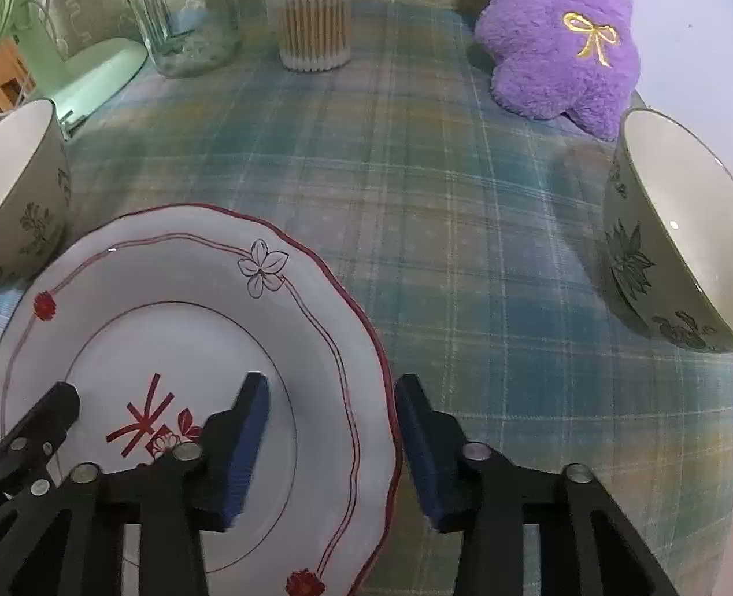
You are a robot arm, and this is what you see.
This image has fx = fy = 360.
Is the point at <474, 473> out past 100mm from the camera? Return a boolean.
false
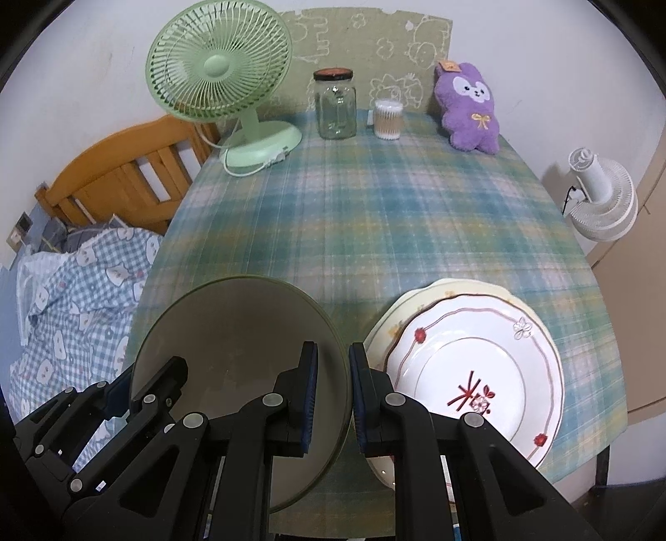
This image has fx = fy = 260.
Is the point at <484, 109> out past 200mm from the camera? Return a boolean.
true
